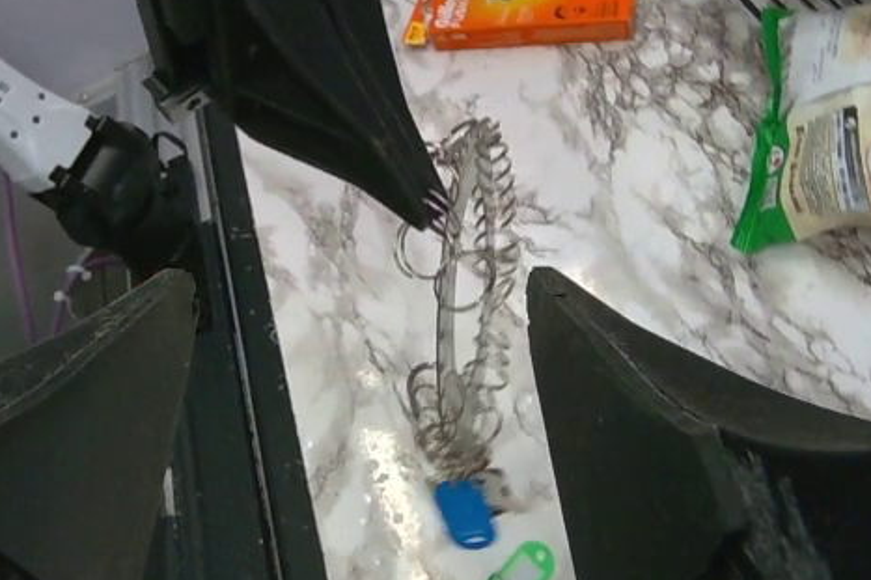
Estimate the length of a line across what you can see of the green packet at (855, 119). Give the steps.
Actual size ≈ 13.3 cm
Opposite edges: (855, 8), (855, 226)
Size in the image = 226 - 8 = 218 px
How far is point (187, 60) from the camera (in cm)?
24.5
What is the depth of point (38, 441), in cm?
8.1
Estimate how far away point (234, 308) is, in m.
0.595
